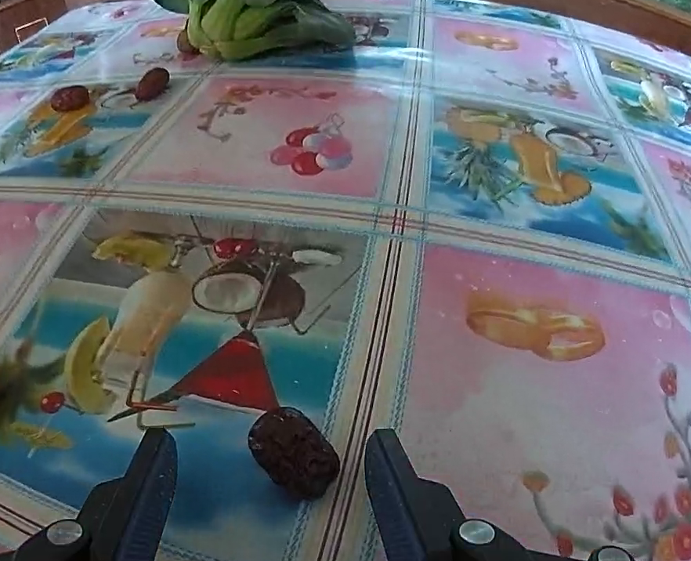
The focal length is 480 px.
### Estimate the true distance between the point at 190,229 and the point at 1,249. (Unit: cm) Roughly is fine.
10 cm

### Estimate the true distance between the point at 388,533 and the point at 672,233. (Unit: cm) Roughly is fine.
21 cm

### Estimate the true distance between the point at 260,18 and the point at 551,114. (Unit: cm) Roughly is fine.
21 cm

